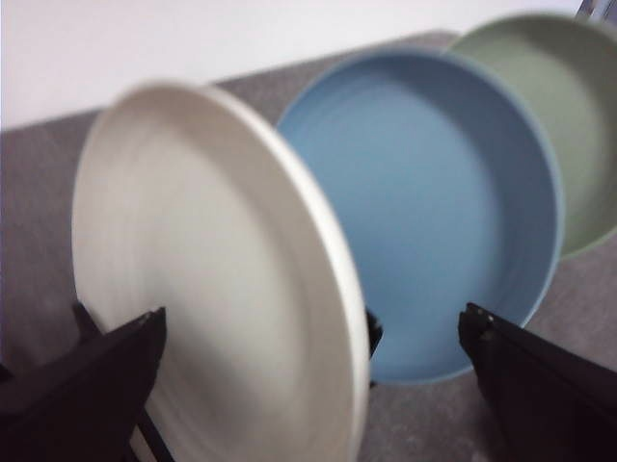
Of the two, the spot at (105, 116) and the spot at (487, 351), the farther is the spot at (105, 116).
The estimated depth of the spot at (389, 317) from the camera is 27.8 cm.
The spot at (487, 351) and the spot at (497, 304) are 14.4 cm apart.
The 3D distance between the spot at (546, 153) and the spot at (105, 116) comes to 20.9 cm.
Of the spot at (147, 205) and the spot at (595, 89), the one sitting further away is the spot at (595, 89).
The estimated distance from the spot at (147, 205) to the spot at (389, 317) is 15.9 cm.
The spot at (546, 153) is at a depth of 20.9 cm.
